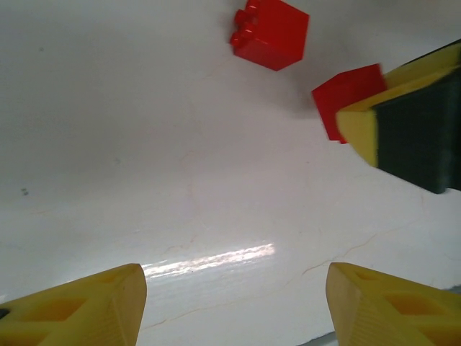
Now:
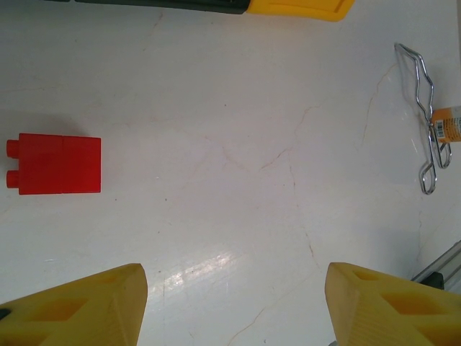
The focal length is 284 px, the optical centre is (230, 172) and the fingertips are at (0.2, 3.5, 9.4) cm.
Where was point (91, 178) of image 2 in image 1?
[294, 46]
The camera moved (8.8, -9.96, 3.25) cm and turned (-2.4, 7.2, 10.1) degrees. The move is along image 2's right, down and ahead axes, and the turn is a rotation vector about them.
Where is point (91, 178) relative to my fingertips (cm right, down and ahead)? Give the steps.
Match in image 1: (294, 46)
Lens distortion: small
Without the rotation = (294, 46) rotated by (2.4, -7.2, -10.1) degrees = (234, 27)
Parallax in y = 27 - 178 = -151 px
Pixels from centre = 27 - 172 = -145 px
Depth = (focal length × move down - pixels from centre × move ahead) / parallax = (284 × (-9.96) - (-145) × 3.25) / (-151) = (-2828.64 - (-471.25)) / (-151) = -2357.39 / (-151) = 15.6 cm
Right of the camera = (x - centre x) × depth / focal length = (91 - 230) × 15.6 / 284 = -7.6 cm
Down from the camera = (y - centre y) × depth / focal length = (178 - 172) × 15.6 / 284 = 0.3 cm
From the fingertips = (right, down, depth) - fingertips = (-7.6, 0.3, 15.6) - (0.2, 3.5, 9.4) = (-7.8, -3.2, 6.2) cm
If I closed now, would that point be between the fingertips? no
